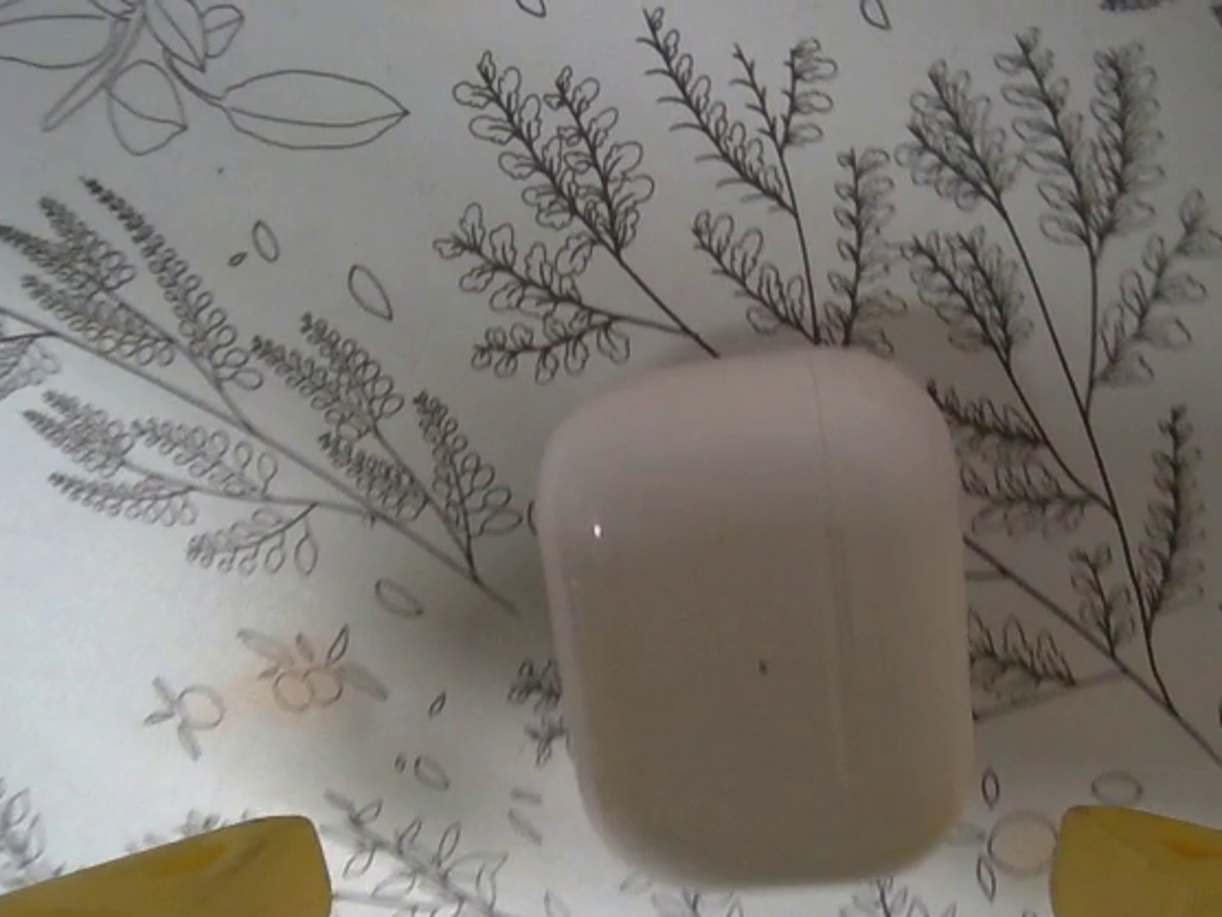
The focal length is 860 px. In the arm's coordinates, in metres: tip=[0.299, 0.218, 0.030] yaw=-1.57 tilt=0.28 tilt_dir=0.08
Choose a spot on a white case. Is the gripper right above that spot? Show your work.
White case: at (753, 613)
Where the gripper would land: (690, 844)
Offset right in the picture ≈ 0.007 m
Offset up in the picture ≈ 0.027 m
Picture right, in the arm's axes = (cos(yaw), sin(yaw)) = (cos(-1.57), sin(-1.57)) = (0.001, -1.000)
Picture up, in the arm's axes = (-sin(yaw), cos(yaw)) = (1.000, 0.001)
Move = offset right × picture right + offset up × picture up = 0.007 × (0.001, -1.000) + 0.027 × (1.000, 0.001) = (0.027, -0.007) m
Goal = tip + move = (0.299, 0.218) + (0.027, -0.007) = (0.326, 0.211) m
Distance to move = √(0.027² + (-0.007)²) = 0.028 m
Lined up (within 0.02 m)? 0.028 ≥ 0.02, so no
